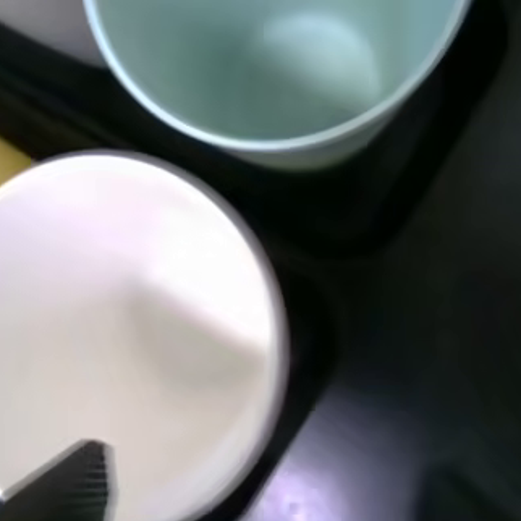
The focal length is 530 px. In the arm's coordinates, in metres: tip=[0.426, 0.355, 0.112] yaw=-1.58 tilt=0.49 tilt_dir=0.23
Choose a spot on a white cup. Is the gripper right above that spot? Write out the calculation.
White cup: pixel (39, 314)
Where the gripper would land: (295, 390)
Gap right in the picture ~ -0.054 m
Gap up in the picture ~ 0.028 m
Picture right, in the arm's axes = (cos(yaw), sin(yaw)) = (cos(-1.58), sin(-1.58)) = (-0.009, -1.000)
Picture up, in the arm's axes = (-sin(yaw), cos(yaw)) = (1.000, -0.009)
Move = gap right * picture right + gap up * picture up = -0.054 * (-0.009, -1.000) + 0.028 * (1.000, -0.009) = (0.028, 0.054) m
Goal = tip + move = (0.426, 0.355) + (0.028, 0.054) = (0.454, 0.409) m
Distance to move = sqrt(0.028**2 + 0.054**2) = 0.061 m
Lined up (within 0.02 m)? 0.061 >= 0.02, so no
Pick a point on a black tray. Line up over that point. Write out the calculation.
Black tray: pixel (326, 214)
Where the gripper would land: (295, 390)
Gap right in the picture ~ 0.008 m
Gap up in the picture ~ 0.060 m
Picture right, in the arm's axes = (cos(yaw), sin(yaw)) = (cos(-1.58), sin(-1.58)) = (-0.009, -1.000)
Picture up, in the arm's axes = (-sin(yaw), cos(yaw)) = (1.000, -0.009)
Move = gap right * picture right + gap up * picture up = 0.008 * (-0.009, -1.000) + 0.060 * (1.000, -0.009) = (0.060, -0.009) m
Goal = tip + move = (0.426, 0.355) + (0.060, -0.009) = (0.486, 0.346) m
Distance to move = sqrt(0.060**2 + (-0.009)**2) = 0.061 m
Already lined up (within 0.02 m)? 0.061 >= 0.02, so no
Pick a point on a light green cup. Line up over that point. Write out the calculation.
Light green cup: pixel (280, 76)
Where the gripper would land: (295, 390)
Gap right in the picture ~ -0.007 m
Gap up in the picture ~ 0.104 m
Picture right, in the arm's axes = (cos(yaw), sin(yaw)) = (cos(-1.58), sin(-1.58)) = (-0.009, -1.000)
Picture up, in the arm's axes = (-sin(yaw), cos(yaw)) = (1.000, -0.009)
Move = gap right * picture right + gap up * picture up = -0.007 * (-0.009, -1.000) + 0.104 * (1.000, -0.009) = (0.104, 0.006) m
Goal = tip + move = (0.426, 0.355) + (0.104, 0.006) = (0.530, 0.361) m
Distance to move = sqrt(0.104**2 + 0.006**2) = 0.104 m
Already lined up (within 0.02 m)? 0.104 >= 0.02, so no
